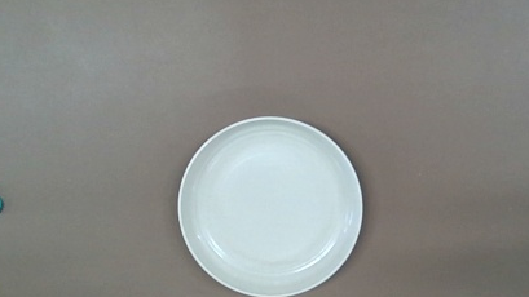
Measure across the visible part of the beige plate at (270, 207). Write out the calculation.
Real size ≈ 20.2 cm
Edge pixels: (177, 207), (364, 207)
Size in the image = 364 - 177 = 187 px
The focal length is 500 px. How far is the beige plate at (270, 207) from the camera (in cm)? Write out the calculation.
Depth = focal length * real size / size in the image = 500 * 20.2 / 187 = 54.0 cm
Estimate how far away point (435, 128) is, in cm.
54.7
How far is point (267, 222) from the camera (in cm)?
55.9
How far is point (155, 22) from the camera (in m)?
0.543
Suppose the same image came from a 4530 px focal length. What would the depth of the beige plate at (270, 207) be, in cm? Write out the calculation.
Depth = focal length * real size / size in the image = 4530 * 20.2 / 187 = 489.3 cm
